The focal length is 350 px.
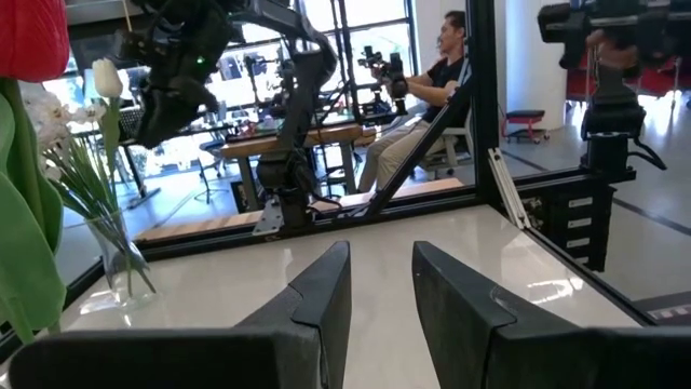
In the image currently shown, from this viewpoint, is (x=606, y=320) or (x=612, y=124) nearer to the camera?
(x=606, y=320)

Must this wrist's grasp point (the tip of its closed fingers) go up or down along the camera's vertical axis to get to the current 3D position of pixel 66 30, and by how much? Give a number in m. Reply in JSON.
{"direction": "up", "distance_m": 0.084}

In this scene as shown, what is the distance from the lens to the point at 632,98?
0.608m

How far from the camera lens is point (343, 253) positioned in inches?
3.78

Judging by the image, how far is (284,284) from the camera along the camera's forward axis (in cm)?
51.0

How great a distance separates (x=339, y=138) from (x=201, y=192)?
2.499 metres

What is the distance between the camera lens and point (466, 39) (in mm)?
585

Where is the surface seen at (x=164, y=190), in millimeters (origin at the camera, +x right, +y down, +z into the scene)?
(-2212, -92, 4183)

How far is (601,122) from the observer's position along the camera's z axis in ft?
2.098

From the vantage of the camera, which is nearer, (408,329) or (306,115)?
(408,329)

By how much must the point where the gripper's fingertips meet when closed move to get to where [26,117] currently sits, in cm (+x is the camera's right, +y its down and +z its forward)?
(-13.9, -5.1, 2.9)

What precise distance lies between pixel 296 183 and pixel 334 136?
1295 mm

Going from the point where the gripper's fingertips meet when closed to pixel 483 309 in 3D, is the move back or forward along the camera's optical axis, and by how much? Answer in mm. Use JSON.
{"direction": "back", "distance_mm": 45}

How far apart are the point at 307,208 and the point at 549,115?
162.03 inches

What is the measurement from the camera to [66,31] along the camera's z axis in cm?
13.3

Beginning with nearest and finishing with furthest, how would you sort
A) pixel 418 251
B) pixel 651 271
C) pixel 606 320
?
pixel 418 251, pixel 606 320, pixel 651 271

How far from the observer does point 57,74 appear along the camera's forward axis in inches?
5.31

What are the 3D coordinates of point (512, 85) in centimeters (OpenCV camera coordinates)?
(182.5, -125.3, 387.8)

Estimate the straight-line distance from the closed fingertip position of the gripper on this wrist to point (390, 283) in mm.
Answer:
381

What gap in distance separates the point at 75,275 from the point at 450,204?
0.683m

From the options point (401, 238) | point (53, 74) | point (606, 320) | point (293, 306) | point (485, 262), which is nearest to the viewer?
point (293, 306)

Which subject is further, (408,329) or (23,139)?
(408,329)

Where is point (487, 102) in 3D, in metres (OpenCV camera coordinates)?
(0.242, -0.167, 0.607)

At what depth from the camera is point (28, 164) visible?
0.141 metres

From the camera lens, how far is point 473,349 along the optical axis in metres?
0.065

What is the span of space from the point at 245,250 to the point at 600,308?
52.7 centimetres

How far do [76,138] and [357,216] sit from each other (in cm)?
43.7
